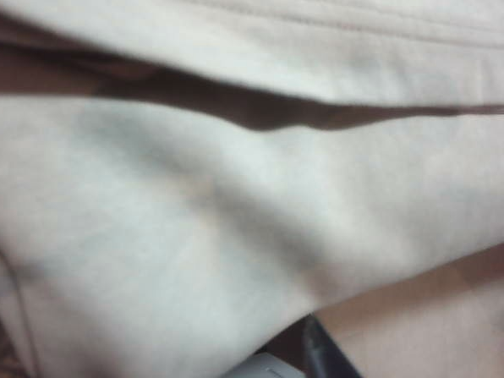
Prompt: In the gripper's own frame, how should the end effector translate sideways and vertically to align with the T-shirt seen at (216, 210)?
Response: right by 0.3 centimeters / up by 2.8 centimeters

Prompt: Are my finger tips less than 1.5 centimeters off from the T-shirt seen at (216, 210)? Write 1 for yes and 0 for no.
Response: 0

